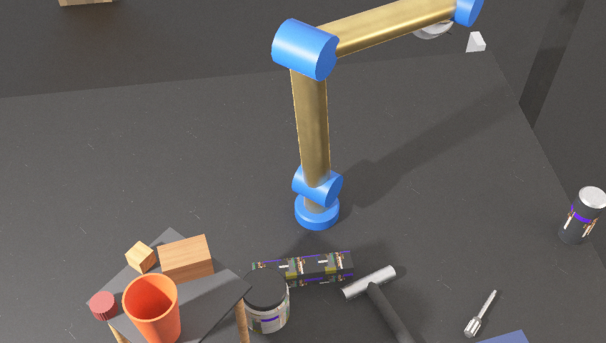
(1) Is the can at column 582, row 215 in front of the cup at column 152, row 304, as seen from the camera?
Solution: No
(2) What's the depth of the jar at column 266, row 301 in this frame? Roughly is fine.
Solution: About 1067 millimetres
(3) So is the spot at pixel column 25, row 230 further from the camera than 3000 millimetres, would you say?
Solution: No
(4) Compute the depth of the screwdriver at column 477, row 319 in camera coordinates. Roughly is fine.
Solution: About 1132 millimetres
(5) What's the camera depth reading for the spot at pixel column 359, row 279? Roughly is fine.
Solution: About 1206 millimetres
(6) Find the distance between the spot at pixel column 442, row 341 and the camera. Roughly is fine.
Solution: About 1124 millimetres
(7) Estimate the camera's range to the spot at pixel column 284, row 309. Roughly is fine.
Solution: About 1093 millimetres
